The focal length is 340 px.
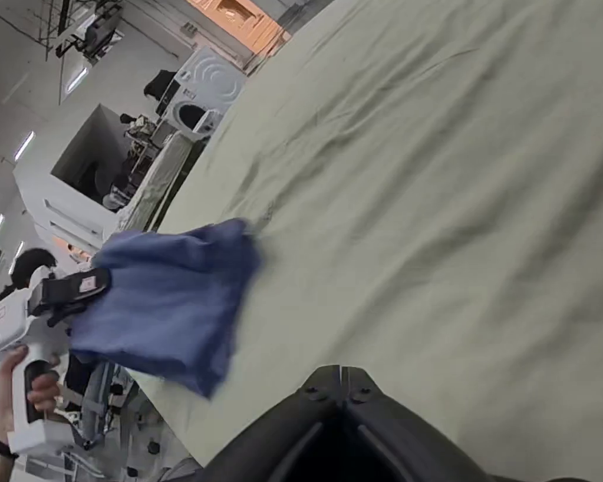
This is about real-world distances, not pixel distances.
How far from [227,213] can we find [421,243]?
36.7 centimetres

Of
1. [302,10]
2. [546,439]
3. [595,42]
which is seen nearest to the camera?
[546,439]

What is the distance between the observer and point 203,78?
103.15 inches

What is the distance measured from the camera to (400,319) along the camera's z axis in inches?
6.55

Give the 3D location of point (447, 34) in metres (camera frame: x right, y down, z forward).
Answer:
(0.140, -0.206, 0.269)

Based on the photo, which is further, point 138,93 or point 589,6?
point 138,93

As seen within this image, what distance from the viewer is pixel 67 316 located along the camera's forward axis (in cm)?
33.7

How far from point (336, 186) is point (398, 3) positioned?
0.374 m

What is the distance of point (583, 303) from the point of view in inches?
3.78

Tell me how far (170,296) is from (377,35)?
17.13 inches

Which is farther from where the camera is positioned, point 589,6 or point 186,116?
point 186,116

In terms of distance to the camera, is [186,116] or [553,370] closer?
[553,370]

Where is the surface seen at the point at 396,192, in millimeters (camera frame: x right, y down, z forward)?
(64, -33, 219)

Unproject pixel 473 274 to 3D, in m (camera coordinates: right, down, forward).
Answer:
(0.080, 0.016, 0.142)

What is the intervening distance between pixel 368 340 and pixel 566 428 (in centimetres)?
11.2

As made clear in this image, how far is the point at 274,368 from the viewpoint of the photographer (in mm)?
231

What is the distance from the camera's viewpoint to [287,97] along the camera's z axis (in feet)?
1.935

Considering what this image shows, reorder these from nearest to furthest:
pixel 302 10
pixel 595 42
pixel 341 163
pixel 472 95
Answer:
pixel 595 42
pixel 472 95
pixel 341 163
pixel 302 10

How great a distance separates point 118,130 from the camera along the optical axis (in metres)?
6.634

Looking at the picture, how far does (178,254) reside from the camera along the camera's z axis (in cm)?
34.0

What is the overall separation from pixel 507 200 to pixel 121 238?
0.384m

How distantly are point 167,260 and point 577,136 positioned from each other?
36.7 centimetres

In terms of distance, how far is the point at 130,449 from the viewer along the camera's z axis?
151.9cm
